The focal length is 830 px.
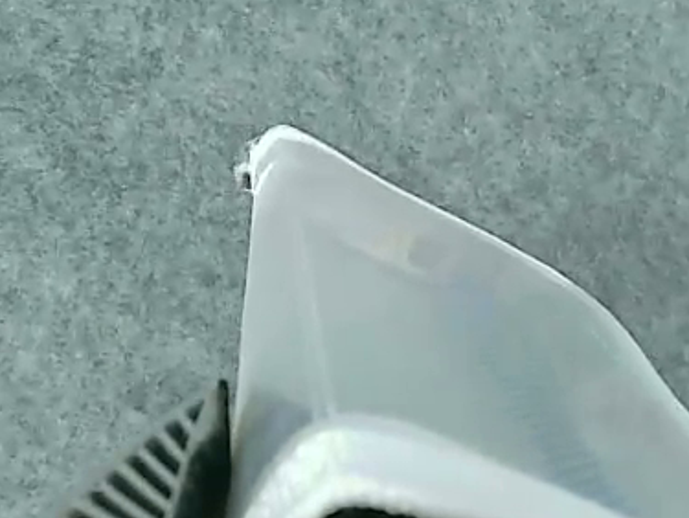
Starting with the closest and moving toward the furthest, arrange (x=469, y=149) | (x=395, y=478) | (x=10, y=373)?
(x=395, y=478)
(x=10, y=373)
(x=469, y=149)

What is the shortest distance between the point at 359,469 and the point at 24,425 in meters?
0.20

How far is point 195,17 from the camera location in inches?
11.77

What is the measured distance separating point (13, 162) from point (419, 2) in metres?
0.16

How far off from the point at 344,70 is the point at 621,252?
12.4cm

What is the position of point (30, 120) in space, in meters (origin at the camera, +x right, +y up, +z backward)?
(-0.107, 0.047, -0.285)

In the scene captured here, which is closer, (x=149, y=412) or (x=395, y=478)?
(x=395, y=478)

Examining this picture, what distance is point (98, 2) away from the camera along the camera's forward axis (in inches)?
11.57

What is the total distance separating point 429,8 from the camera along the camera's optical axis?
0.32 meters

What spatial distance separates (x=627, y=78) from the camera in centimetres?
32.8

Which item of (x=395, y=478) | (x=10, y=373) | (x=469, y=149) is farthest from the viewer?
(x=469, y=149)

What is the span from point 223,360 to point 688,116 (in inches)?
7.94

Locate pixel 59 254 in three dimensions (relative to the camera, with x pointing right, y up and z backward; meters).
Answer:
(-0.097, 0.002, -0.280)

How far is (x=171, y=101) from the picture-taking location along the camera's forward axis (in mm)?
293

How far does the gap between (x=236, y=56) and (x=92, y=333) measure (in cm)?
11.0

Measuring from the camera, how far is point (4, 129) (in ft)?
0.93

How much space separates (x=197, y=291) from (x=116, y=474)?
0.18 metres

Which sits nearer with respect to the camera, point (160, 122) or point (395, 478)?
point (395, 478)

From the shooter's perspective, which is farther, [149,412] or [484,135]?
[484,135]

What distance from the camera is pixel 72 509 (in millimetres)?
98

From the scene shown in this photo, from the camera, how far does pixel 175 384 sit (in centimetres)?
28.0

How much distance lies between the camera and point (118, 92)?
0.29m

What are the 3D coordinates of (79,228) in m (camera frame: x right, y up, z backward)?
(-0.090, 0.010, -0.282)
